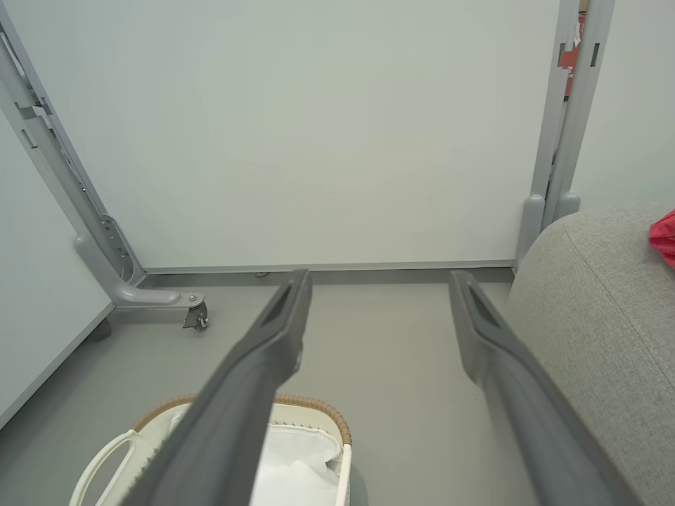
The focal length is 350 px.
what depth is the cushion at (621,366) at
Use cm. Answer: Along the camera's viewing axis, the cushion at (621,366) is 25 centimetres out.
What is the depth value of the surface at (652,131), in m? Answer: In camera coordinates, the surface at (652,131) has a depth of 0.56 metres.
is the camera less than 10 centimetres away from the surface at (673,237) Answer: nope
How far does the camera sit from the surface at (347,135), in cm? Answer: The estimated depth of the surface at (347,135) from the camera is 67 centimetres.
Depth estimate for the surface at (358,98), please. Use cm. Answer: From where the picture was taken, the surface at (358,98) is about 63 centimetres away.
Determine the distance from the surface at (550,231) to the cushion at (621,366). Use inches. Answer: distance from the surface at (550,231) to the cushion at (621,366) is roughly 9 inches
